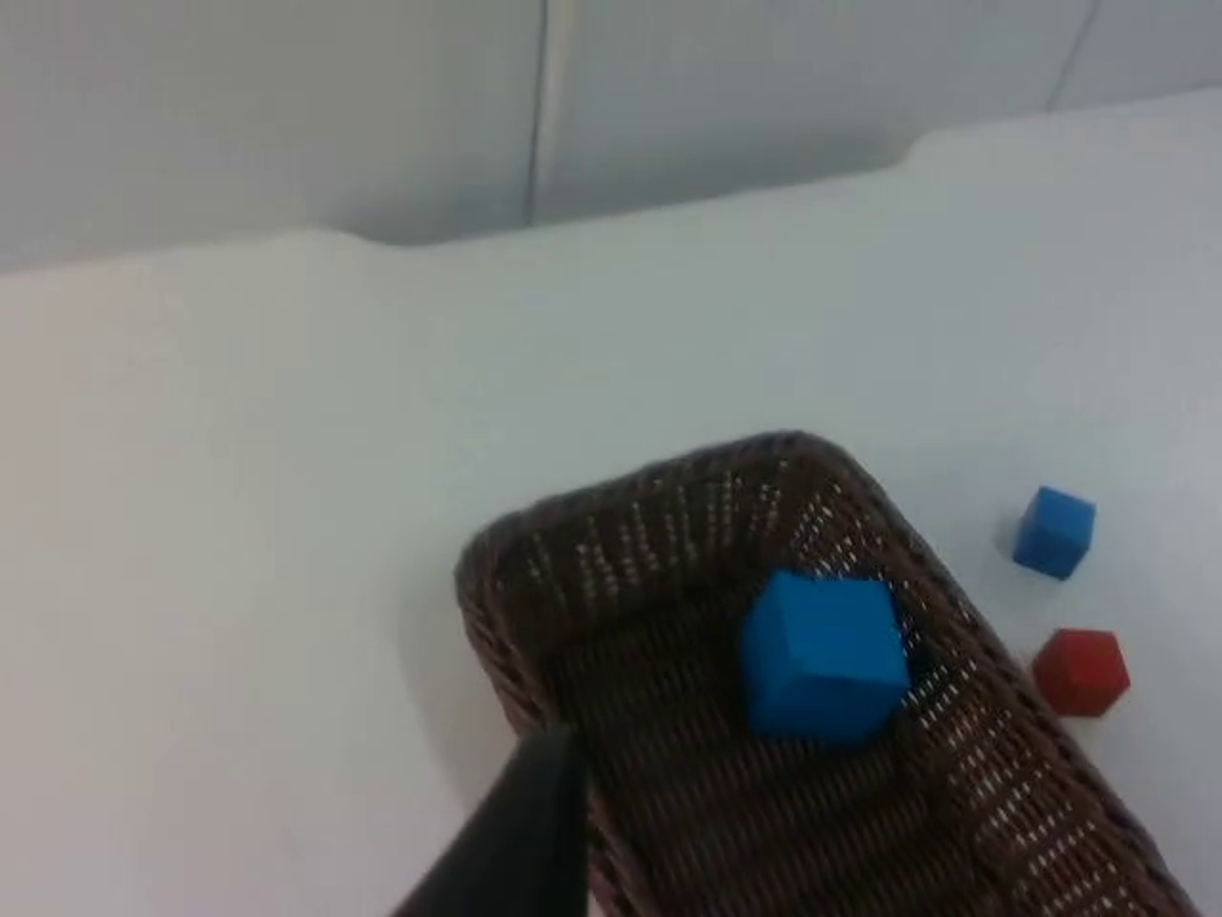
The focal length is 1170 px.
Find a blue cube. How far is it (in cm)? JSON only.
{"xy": [823, 656], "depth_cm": 45.9}
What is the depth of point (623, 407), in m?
0.623
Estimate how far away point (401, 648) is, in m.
0.514
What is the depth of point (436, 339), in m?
0.636
